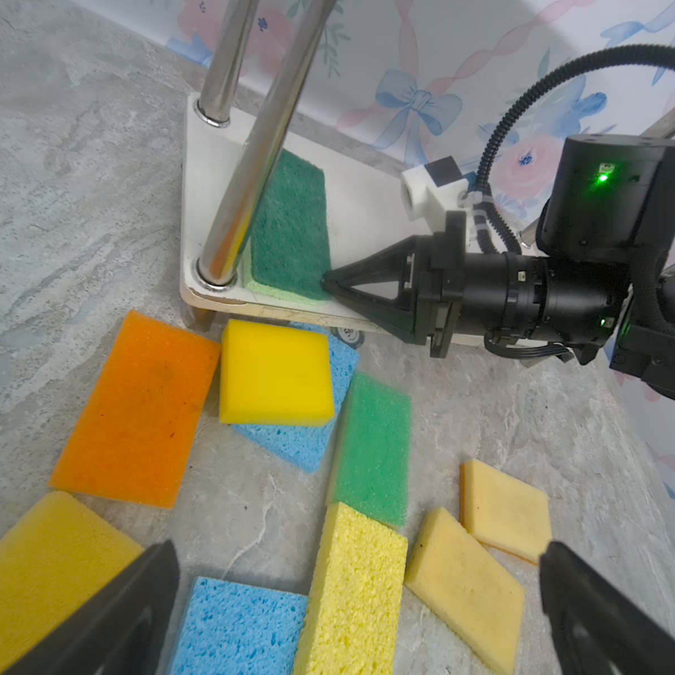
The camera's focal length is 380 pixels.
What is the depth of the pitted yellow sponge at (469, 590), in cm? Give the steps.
Real span ≈ 12.2 cm
Edge pixels: (417, 539), (518, 639)
Span in pixels = √((518 - 417)² + (639 - 539)²) = 142 px
Depth = focal length × real span / span in pixels = 380 × 12.2 / 142 = 32.6 cm
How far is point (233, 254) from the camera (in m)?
0.239
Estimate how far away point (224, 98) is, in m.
0.316
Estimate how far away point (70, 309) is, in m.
0.270
